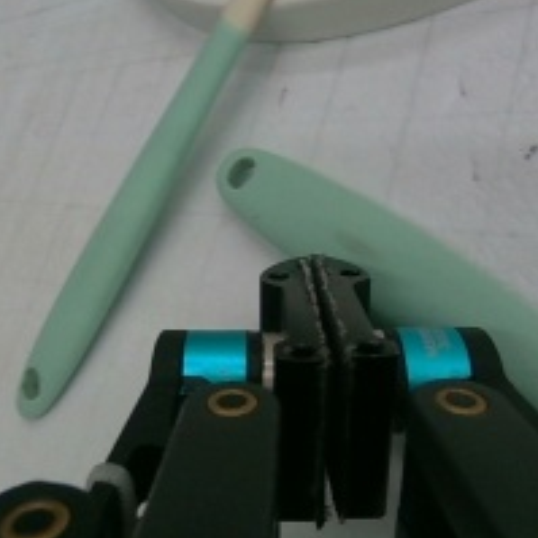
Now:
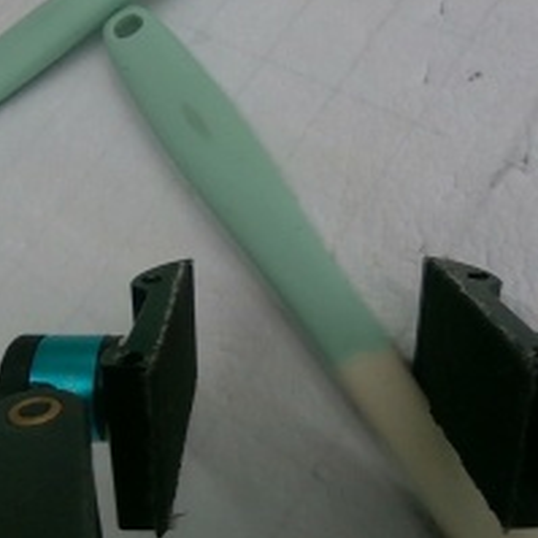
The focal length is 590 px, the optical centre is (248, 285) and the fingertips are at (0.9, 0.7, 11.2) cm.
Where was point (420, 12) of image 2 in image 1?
[439, 104]
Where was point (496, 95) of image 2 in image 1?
out of view
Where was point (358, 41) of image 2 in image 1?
[384, 163]
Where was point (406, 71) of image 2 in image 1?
[449, 176]
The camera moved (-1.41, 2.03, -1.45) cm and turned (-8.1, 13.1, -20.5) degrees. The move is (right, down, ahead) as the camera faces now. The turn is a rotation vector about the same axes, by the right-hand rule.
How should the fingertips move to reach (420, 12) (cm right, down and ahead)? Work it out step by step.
In image 1: (439, 104)
Lens distortion: small
Corrected for the turn = (439, 104) rotated by (8.1, -13.1, 20.5) degrees = (370, 79)
Disparity in y = 79 - 12 = 67 px
Pixels from centre = 79 - 285 = -206 px
Depth = (focal length × move down - pixels from centre × move ahead) / disparity = (590 × 2.03 - (-206) × (-1.45)) / 67 = (1197.7 - 298.7) / 67 = 899 / 67 = 13.4 cm
Right of the camera = (x - centre x) × depth / focal length = (420 - 248) × 13.4 / 590 = 3.9 cm
Down from the camera = (y - centre y) × depth / focal length = (12 - 285) × 13.4 / 590 = -6.2 cm
Offset = (right, down, depth) - fingertips = (3.9, -6.2, 13.4) - (0.9, 0.7, 11.2) = (3.0, -6.9, 2.2) cm
If I closed now, would that point be between the fingertips? no
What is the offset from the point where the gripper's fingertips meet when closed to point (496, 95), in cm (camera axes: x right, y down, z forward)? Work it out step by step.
In image 1: out of view, so can't triangulate
Estimated depth ≈ 11.8 cm
Right of the camera = (x - centre x) × depth / focal length = (496 - 248) × 11.8 / 590 = 5.0 cm
Down from the camera = (y - centre y) × depth / focal length = (95 - 285) × 11.8 / 590 = -3.8 cm
Offset = (right, down, depth) - fingertips = (5.0, -3.8, 11.8) - (0.9, 0.7, 11.2) = (4.1, -4.5, 0.6) cm
If I closed now, would that point be between the fingertips? no
